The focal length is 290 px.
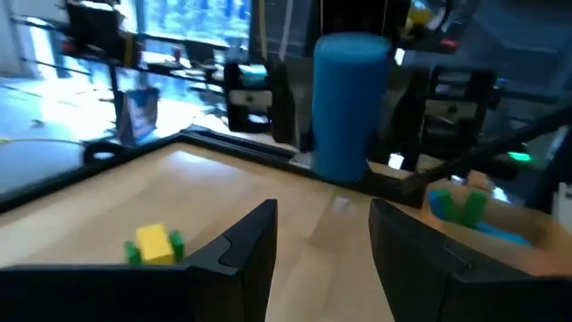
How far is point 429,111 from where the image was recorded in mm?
198

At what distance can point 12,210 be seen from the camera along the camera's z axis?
0.39 meters

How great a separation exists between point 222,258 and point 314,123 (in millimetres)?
85

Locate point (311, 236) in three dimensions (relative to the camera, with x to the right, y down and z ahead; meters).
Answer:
(0.034, 0.108, 0.431)

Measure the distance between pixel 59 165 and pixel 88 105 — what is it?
1547mm

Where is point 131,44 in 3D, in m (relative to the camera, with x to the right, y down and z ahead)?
(-1.147, -0.875, 2.098)

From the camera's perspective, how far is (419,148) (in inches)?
7.85

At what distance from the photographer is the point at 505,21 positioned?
2.50 meters

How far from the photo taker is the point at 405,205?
1.801 feet

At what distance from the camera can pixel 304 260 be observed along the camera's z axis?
15.00 inches

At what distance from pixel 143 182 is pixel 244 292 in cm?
51.0

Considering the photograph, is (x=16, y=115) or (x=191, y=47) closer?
(x=191, y=47)

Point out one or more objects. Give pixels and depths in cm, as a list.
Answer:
- cylinder (349, 107): 11.8 cm

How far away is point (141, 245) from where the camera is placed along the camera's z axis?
1.066 ft

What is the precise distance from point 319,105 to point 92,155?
56.3 centimetres

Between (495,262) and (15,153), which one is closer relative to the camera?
(495,262)

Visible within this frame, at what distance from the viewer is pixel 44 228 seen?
371 millimetres

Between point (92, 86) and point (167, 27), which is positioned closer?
point (167, 27)
